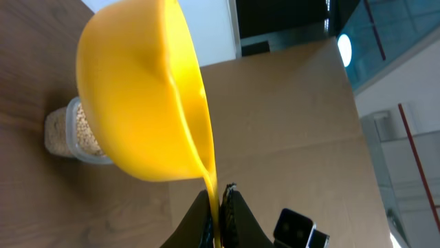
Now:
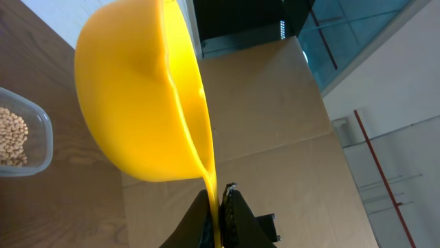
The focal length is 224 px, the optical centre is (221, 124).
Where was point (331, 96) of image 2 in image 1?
[373, 89]
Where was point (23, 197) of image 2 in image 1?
[104, 174]
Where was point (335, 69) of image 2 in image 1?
[383, 59]
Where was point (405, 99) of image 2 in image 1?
out of view
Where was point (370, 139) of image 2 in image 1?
[413, 136]
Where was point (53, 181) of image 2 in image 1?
hidden
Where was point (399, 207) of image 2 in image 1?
[437, 209]
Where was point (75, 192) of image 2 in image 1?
hidden
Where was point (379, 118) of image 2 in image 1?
[427, 114]
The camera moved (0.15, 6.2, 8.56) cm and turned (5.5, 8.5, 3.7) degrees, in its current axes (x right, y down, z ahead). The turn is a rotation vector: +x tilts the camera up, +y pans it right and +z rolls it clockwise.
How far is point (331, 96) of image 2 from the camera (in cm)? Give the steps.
Match in image 1: (373, 89)
Lens distortion: small
With the camera's turn undone = (373, 89) rotated by (-5.5, -8.5, -3.7) degrees = (326, 105)
Disparity in y = 105 − 96 = 9 px, too small to triangulate
Depth by eye ≈ 166.4 cm
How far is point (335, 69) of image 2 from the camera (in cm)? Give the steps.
Match in image 1: (383, 59)
Lens distortion: small
With the camera's turn undone = (383, 59) rotated by (-5.5, -8.5, -3.7) degrees = (331, 78)
Disparity in y = 78 − 69 = 9 px, too small to triangulate
Depth by eye ≈ 226.8 cm
